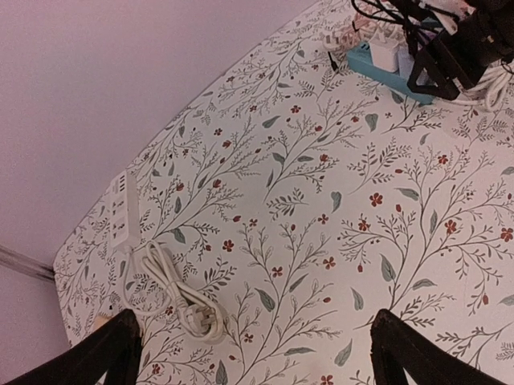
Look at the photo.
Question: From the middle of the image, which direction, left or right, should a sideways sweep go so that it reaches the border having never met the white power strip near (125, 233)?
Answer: Right.

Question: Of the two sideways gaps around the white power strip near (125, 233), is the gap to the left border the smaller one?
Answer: Yes.

